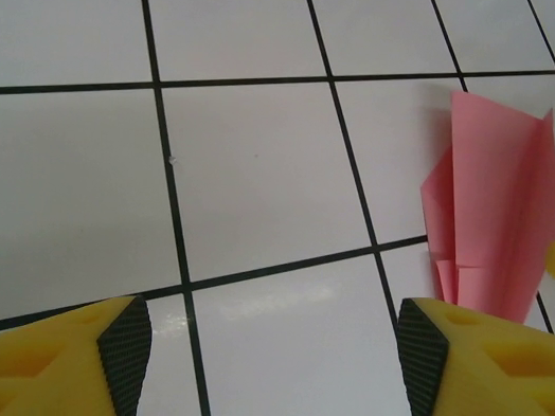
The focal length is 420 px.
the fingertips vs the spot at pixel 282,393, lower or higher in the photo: Higher.
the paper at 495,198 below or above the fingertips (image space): Above.
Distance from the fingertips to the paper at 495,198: 21.0 cm.
